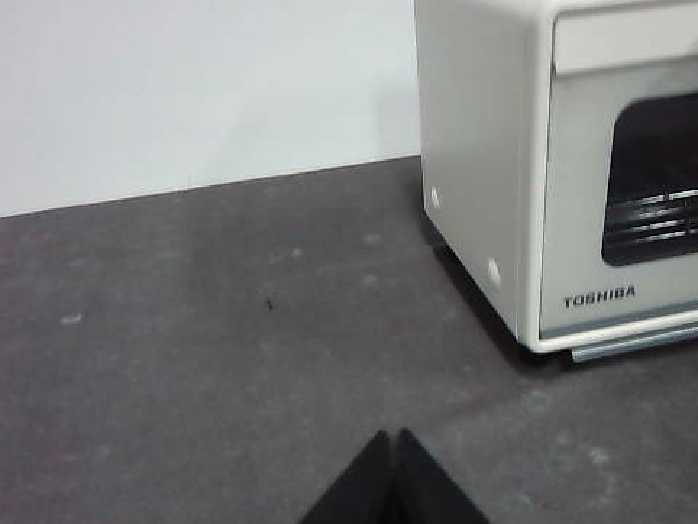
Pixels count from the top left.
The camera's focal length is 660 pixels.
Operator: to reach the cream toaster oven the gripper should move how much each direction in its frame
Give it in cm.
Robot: Right by 10.7 centimeters, up by 4.5 centimeters, forward by 20.6 centimeters.
